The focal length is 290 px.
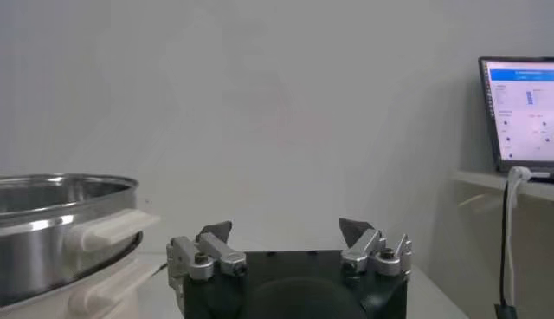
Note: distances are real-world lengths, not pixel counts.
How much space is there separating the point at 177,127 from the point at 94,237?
1.485 feet

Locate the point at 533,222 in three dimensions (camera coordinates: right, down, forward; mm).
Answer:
(492, 111, 545)

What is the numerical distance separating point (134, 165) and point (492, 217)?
0.798m

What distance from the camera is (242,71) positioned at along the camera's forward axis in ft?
2.070

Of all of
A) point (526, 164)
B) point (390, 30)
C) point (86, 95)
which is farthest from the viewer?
point (86, 95)

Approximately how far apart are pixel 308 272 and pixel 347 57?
0.561 meters

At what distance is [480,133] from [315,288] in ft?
2.169

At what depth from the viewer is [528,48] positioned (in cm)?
61.1

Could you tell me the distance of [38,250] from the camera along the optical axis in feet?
0.777

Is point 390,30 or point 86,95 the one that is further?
point 86,95

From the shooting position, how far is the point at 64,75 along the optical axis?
67.0 centimetres

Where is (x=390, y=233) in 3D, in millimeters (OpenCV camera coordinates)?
(252, 155, 639)

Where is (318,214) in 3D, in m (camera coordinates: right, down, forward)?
(0.089, 0.113, 0.648)

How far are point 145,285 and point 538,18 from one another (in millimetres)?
973

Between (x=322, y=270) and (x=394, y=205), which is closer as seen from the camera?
(x=322, y=270)

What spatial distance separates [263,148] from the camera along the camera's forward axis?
653mm

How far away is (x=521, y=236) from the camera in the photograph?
21.08 inches

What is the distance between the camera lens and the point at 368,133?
24.65 inches

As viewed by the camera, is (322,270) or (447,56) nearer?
(322,270)

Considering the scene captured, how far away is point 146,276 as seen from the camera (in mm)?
327

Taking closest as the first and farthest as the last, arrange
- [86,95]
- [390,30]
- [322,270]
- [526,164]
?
[322,270]
[526,164]
[390,30]
[86,95]

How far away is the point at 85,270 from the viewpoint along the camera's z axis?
0.884ft

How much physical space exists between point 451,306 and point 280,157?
41.4cm
